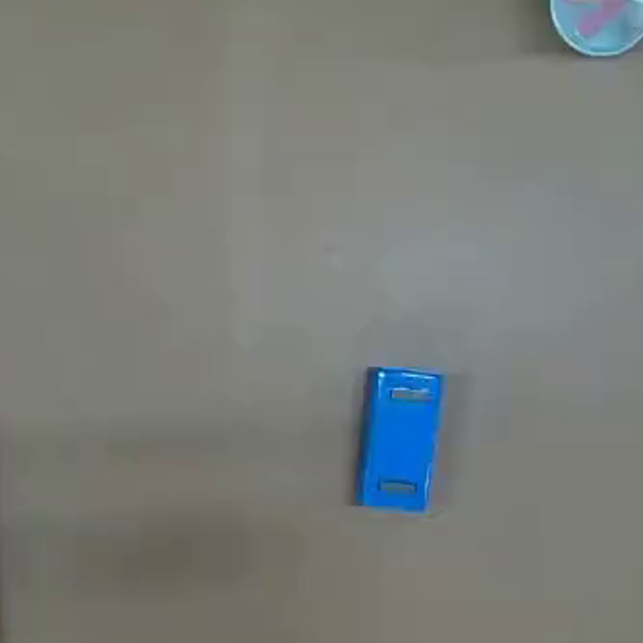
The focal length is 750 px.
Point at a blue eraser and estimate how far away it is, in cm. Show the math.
Pixel: (402, 394)
Edge pixels: (392, 507), (406, 369)
Apparent size = √((406 - 392)² + (507 - 369)²) = 139 px
Physical size ≈ 10.8 cm
Depth = focal length · physical size / apparent size = 750 · 10.8 / 139 = 58.3 cm
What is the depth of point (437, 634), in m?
0.62
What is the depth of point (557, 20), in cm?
56.6
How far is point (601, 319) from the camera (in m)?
0.60
